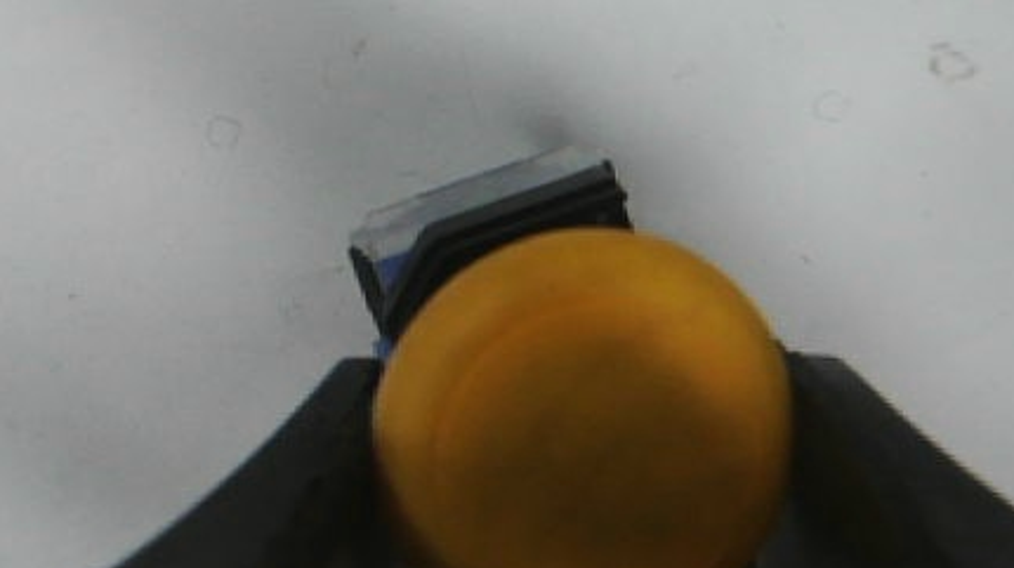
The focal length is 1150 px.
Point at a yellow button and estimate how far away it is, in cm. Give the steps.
Location: (585, 423)
Edge pixels: (376, 439), (788, 439)
Apparent span = 788 - 376 = 412 px
Real span ≈ 3.8 cm
Depth = focal length × real span / apparent span = 1150 × 3.8 / 412 = 10.6 cm
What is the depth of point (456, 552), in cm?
10.2
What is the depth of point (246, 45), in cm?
18.9
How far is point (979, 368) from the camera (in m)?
0.219
